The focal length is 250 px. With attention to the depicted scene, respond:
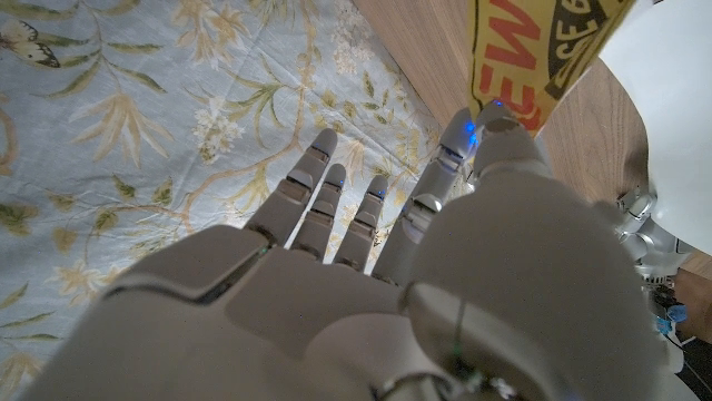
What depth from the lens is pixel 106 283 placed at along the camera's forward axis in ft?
1.383

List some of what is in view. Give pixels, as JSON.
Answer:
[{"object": "sticker", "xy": [532, 56]}]

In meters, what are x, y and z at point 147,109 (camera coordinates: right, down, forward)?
(-0.320, -0.138, 0.372)

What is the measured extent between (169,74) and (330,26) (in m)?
0.272

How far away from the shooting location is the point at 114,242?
403 millimetres

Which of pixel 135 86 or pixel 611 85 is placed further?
pixel 135 86

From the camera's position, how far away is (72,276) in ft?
1.301

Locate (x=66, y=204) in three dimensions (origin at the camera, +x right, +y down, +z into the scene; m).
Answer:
(-0.432, -0.007, 0.363)

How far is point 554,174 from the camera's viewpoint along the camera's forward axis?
1.897ft

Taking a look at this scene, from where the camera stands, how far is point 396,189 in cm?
63.0

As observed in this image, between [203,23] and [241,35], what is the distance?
2.05 inches

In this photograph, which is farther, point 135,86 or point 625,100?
point 135,86

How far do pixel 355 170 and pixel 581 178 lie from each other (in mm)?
486

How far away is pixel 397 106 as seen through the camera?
0.575 metres

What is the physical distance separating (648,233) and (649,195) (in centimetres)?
7.1

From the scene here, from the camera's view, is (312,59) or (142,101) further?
(312,59)

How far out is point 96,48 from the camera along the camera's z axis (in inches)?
12.82

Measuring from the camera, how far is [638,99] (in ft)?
1.000
